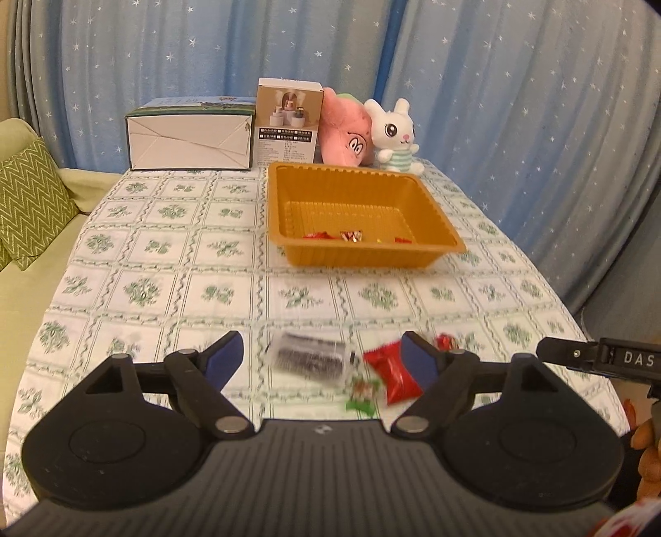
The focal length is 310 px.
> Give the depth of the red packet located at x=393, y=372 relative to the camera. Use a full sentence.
Looking through the camera, the red packet located at x=393, y=372 is about 277 mm away.
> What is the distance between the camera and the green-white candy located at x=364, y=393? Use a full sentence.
Judging by eye, the green-white candy located at x=364, y=393 is 272 mm from the camera.
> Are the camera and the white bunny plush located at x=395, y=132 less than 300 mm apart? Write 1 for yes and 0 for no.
0
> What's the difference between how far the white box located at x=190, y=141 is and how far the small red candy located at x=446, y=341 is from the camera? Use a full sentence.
The difference in camera distance, the white box located at x=190, y=141 minus the small red candy located at x=446, y=341, is 215 mm.
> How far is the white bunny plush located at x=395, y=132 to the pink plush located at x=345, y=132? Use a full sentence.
The pink plush located at x=345, y=132 lies at a distance from the white bunny plush located at x=395, y=132 of about 107 mm.
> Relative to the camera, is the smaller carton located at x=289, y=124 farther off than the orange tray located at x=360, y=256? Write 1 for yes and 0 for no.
1
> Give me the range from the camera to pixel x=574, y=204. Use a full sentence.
The distance from the camera to pixel x=574, y=204 is 893 mm.
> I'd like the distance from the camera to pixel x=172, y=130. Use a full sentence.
The estimated depth of pixel x=172, y=130 from the camera is 520 mm.
